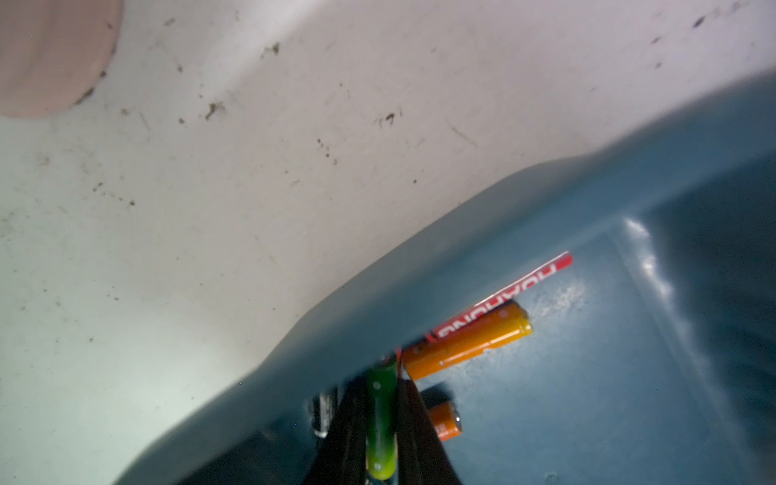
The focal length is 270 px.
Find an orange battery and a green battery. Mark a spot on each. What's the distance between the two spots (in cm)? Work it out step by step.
Orange battery: pixel (502, 325), depth ~ 8.4 cm
Green battery: pixel (384, 374), depth ~ 8.4 cm
Gap in the image plane ~ 3.9 cm
Depth gap = 8.4 - 8.4 = 0.0 cm
Total distance = sqrt(gap in the image plane**2 + depth gap**2) = sqrt(3.9**2 + 0.0**2) = 3.9 cm
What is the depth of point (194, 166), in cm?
9.3
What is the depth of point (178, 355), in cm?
11.4
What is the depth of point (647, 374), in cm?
9.7
